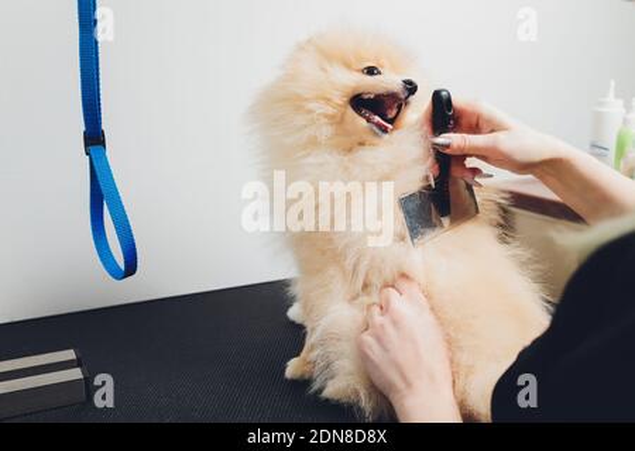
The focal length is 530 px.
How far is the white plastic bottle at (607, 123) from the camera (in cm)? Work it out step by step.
Opposite edges: (614, 81), (599, 159)
Real size: about 15.4 cm
Apparent size = sqrt((614 - 599)^2 + (159 - 81)^2) = 79 px
Distance = focal length * real size / apparent size = 530 * 15.4 / 79 = 103.3 cm
